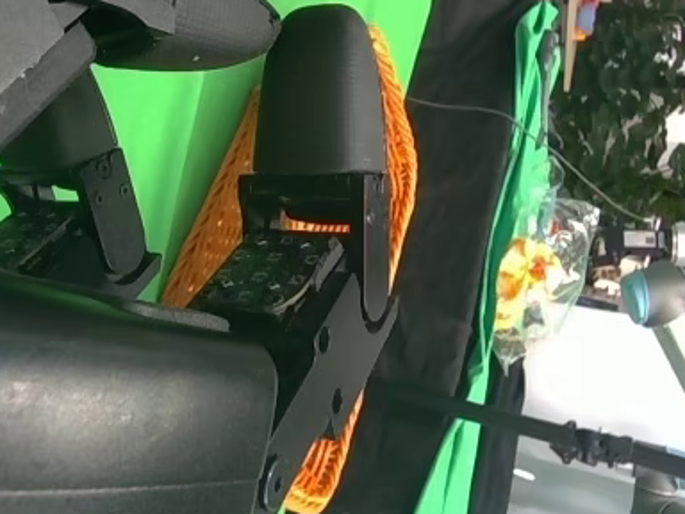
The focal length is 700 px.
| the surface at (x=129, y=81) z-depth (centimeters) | 34 |
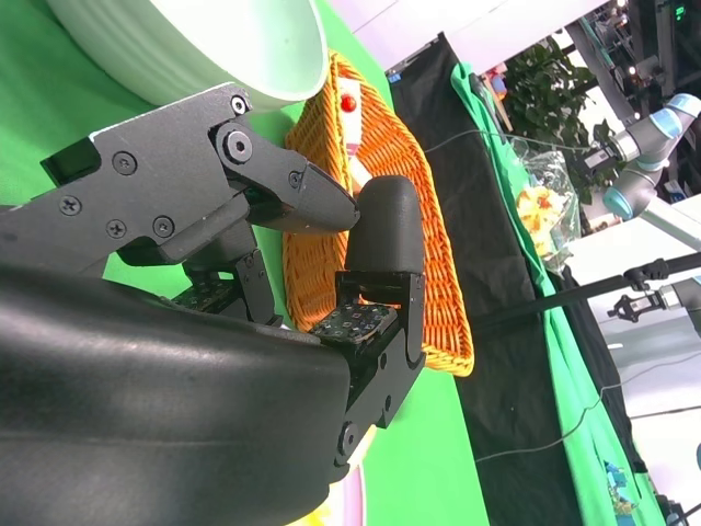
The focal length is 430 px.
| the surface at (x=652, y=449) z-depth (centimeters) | 150 |
